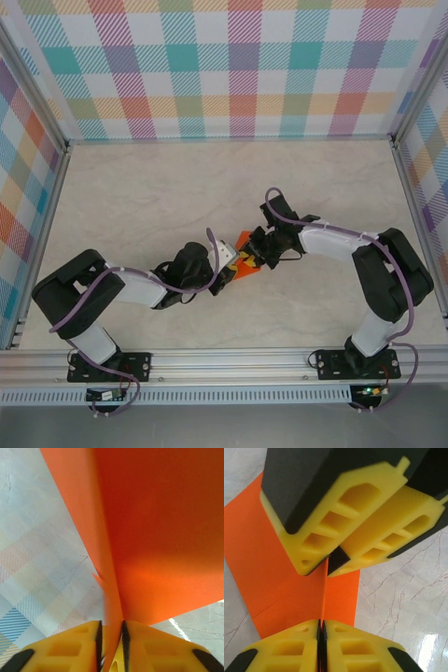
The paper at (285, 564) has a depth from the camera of 128 millimetres.
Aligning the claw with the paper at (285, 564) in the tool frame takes 25 millimetres left and 13 millimetres up.
